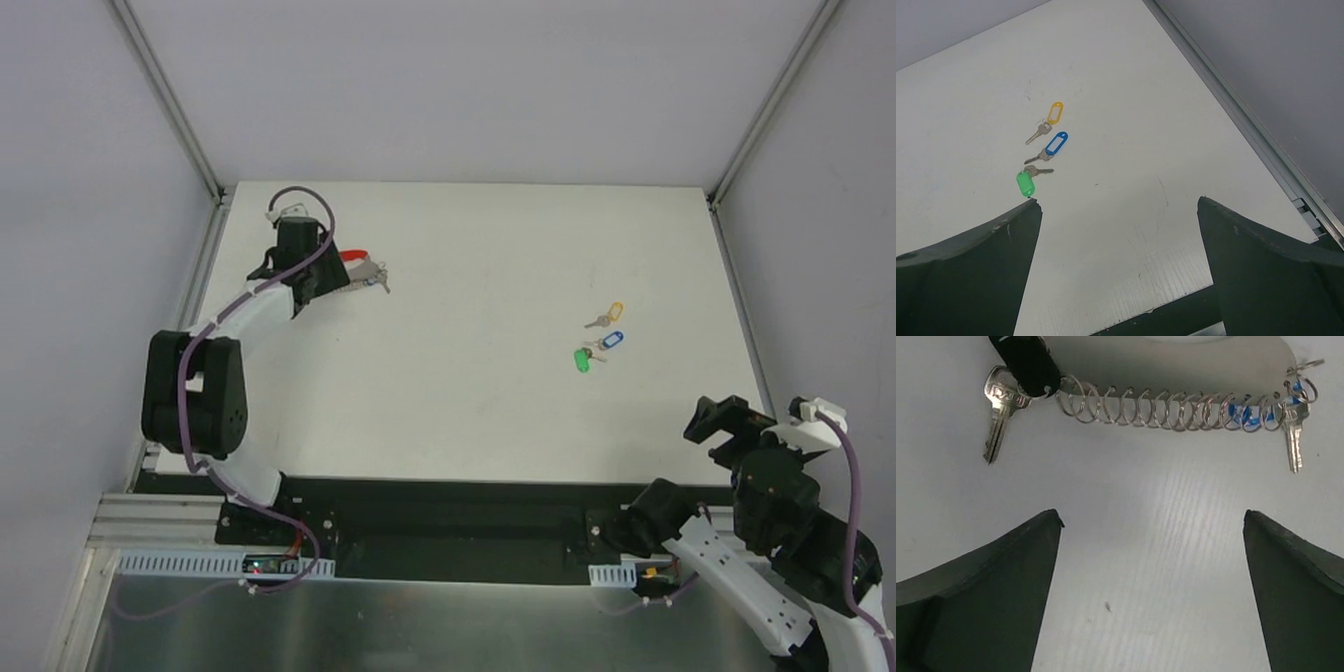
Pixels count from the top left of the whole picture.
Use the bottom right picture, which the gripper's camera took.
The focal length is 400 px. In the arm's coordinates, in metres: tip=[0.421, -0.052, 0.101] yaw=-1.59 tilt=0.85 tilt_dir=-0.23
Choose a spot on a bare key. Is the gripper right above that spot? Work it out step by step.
Bare key: pixel (1293, 431)
Spot straight below the gripper: (1119, 493)
Error right in the picture ≈ 0.111 m
Error up in the picture ≈ 0.036 m
Picture right, in the arm's axes = (cos(yaw), sin(yaw)) = (cos(-1.59), sin(-1.59)) = (-0.019, -1.000)
Picture up, in the arm's axes = (-sin(yaw), cos(yaw)) = (1.000, -0.019)
Move = error right * picture right + error up * picture up = 0.111 * (-0.019, -1.000) + 0.036 * (1.000, -0.019) = (0.034, -0.112) m
Target = tip + move = (0.421, -0.052) + (0.034, -0.112) = (0.455, -0.164) m
Length of the move = sqrt(0.034^2 + (-0.112)^2) = 0.117 m
Lined up (within 0.02 m)? 0.117 >= 0.02, so no
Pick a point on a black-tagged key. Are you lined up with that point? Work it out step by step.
Black-tagged key: pixel (1017, 372)
Spot straight below the gripper: (1119, 493)
Error right in the picture ≈ -0.054 m
Error up in the picture ≈ 0.066 m
Picture right, in the arm's axes = (cos(yaw), sin(yaw)) = (cos(-1.59), sin(-1.59)) = (-0.019, -1.000)
Picture up, in the arm's axes = (-sin(yaw), cos(yaw)) = (1.000, -0.019)
Move = error right * picture right + error up * picture up = -0.054 * (-0.019, -1.000) + 0.066 * (1.000, -0.019) = (0.067, 0.053) m
Target = tip + move = (0.421, -0.052) + (0.067, 0.053) = (0.488, 0.001) m
Length of the move = sqrt(0.067^2 + 0.053^2) = 0.085 m
Lined up (within 0.02 m)? 0.085 >= 0.02, so no
